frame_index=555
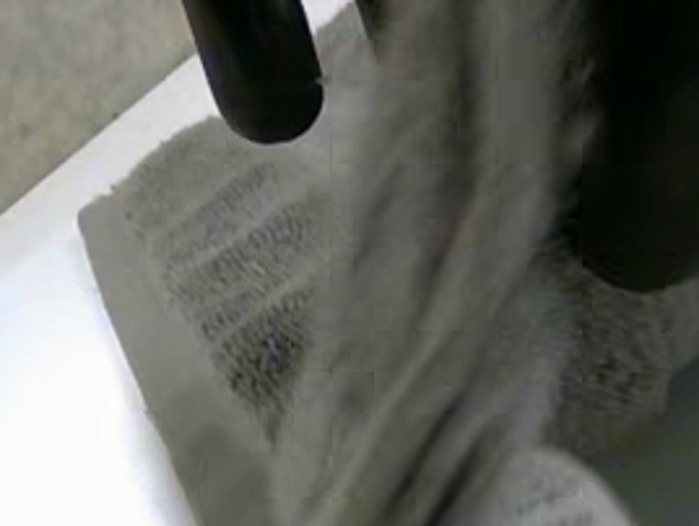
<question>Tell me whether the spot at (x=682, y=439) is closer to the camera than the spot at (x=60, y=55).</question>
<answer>yep</answer>
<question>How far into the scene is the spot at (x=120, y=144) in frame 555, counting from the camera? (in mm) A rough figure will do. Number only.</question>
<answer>551</answer>
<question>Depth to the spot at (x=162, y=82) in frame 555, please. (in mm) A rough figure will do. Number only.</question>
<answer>607</answer>
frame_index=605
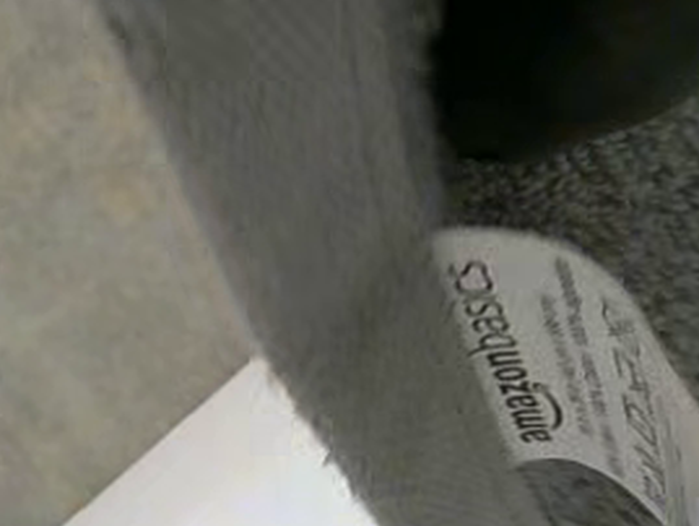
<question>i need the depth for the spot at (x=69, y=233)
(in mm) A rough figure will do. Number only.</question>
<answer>694</answer>
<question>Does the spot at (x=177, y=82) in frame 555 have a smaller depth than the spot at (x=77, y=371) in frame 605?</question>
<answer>yep</answer>
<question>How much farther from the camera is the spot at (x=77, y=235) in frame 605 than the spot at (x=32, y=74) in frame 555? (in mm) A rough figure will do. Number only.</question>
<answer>107</answer>
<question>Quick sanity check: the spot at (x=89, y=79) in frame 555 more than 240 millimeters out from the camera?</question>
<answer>yep</answer>
